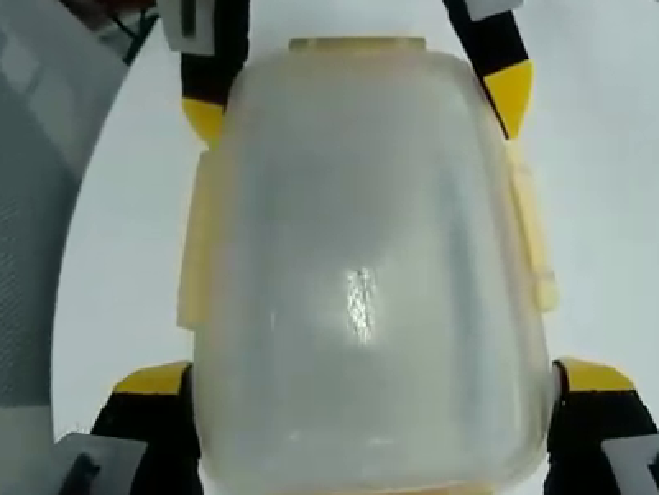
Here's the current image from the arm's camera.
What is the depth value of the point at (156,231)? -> Approximately 189 mm
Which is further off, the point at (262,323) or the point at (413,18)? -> The point at (413,18)
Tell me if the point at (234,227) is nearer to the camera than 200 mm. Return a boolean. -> True
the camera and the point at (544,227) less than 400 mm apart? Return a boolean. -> True
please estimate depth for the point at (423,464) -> Approximately 82 mm
